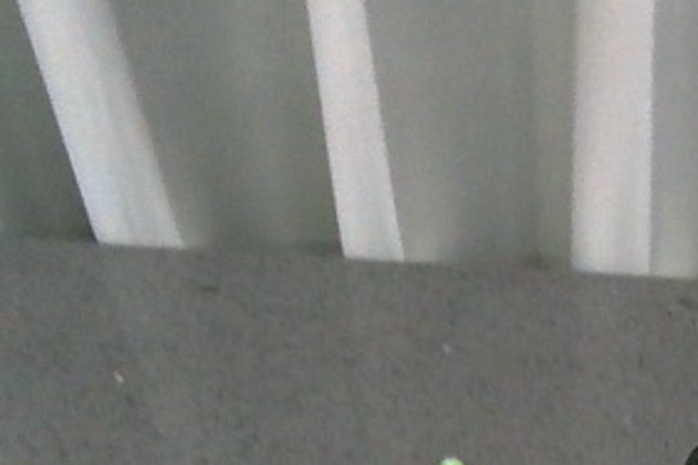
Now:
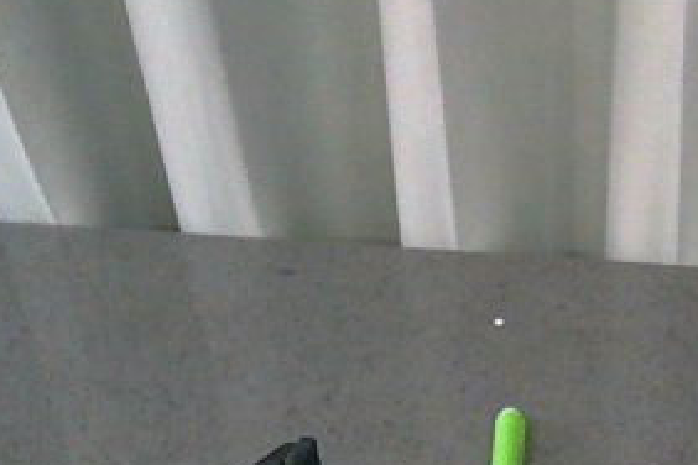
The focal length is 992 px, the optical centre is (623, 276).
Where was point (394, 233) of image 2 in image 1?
[336, 239]
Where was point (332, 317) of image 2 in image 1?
[257, 345]
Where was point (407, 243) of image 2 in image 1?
[348, 252]
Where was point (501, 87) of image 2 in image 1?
[447, 80]
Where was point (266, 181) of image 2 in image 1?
[186, 186]
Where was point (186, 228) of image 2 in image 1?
[100, 235]
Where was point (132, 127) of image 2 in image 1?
[34, 124]
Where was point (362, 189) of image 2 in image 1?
[298, 191]
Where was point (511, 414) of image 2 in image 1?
out of view
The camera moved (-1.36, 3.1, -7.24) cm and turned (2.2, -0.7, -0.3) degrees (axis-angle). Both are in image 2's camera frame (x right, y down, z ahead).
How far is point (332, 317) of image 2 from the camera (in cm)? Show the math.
Same point in image 1: (257, 345)
Lens distortion: small
Corrected for the turn = (257, 345) rotated by (-2.2, 0.7, 0.3) degrees = (269, 381)
Shift in y = 381 - 317 = 64 px
Pixels from centre = 381 - 276 = 105 px
Depth = (focal length · move down - pixels from centre · move ahead) / shift = (992 · 3.1 - 105 · (-7.24)) / 64 = (3075.2 - (-760.2)) / 64 = 3835.4 / 64 = 59.9 cm
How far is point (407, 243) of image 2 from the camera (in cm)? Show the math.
Same point in image 1: (348, 252)
Lens distortion: small
Corrected for the turn = (348, 252) rotated by (-2.2, 0.7, 0.3) degrees = (361, 289)
Shift in x = 361 - 407 = -46 px
Pixels from centre = 361 - 623 = -262 px
Depth = (focal length · move right - pixels from centre · move ahead) / shift = (992 · (-1.36) - (-262) · (-7.24)) / (-46) = (-1349.12 - 1896.88) / (-46) = -3246 / (-46) = 70.6 cm
